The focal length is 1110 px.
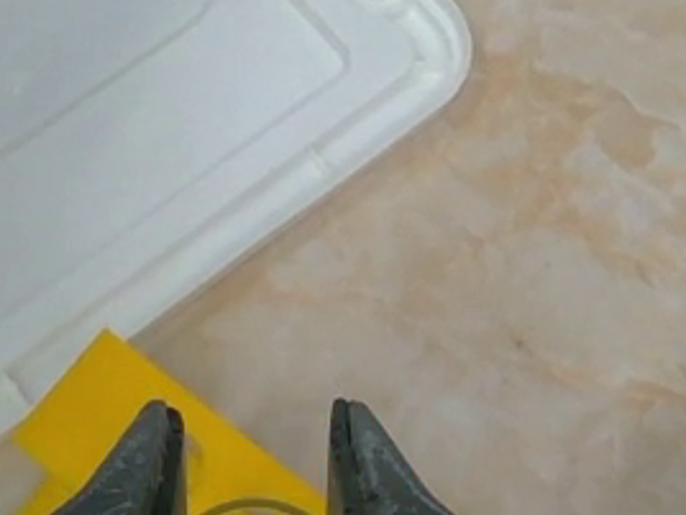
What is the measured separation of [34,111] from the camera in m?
0.41

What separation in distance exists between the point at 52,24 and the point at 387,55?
0.13 metres

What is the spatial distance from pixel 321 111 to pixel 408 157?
0.04 m

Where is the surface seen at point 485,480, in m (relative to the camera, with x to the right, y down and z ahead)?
(0.048, 0.077, 0.383)

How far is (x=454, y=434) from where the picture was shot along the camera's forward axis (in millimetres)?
387

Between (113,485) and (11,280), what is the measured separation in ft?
0.94

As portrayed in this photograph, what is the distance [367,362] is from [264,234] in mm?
58

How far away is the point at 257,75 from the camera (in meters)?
0.42

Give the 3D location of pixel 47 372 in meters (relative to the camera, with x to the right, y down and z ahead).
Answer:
(-0.100, 0.039, 0.369)

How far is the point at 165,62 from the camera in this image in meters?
0.42

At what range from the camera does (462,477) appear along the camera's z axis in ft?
1.25

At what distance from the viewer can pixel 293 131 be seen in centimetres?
41.1

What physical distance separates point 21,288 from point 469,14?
20.5 cm

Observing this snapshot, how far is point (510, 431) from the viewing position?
0.39m

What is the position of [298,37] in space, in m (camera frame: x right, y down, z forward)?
(-0.018, -0.085, 0.429)

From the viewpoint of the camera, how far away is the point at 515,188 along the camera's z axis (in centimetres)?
42.3

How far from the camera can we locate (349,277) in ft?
1.32
